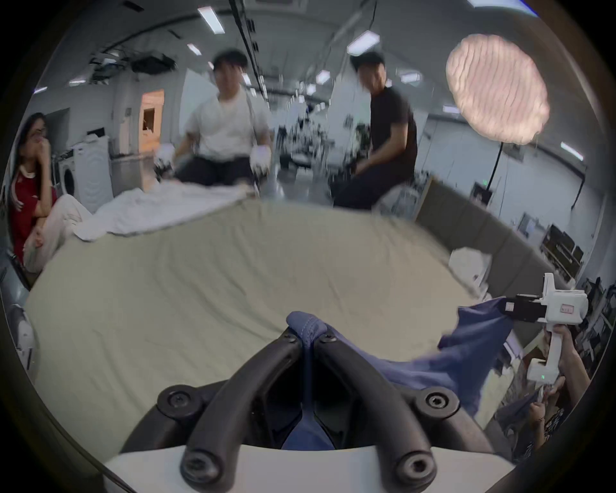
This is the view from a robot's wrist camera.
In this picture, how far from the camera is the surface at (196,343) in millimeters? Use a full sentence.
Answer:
Seen from the camera, the surface at (196,343) lies at a depth of 274 mm.
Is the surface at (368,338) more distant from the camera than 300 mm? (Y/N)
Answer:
Y.
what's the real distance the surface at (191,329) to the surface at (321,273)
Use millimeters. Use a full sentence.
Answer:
Measured point to point, the surface at (191,329) and the surface at (321,273) are 371 mm apart.
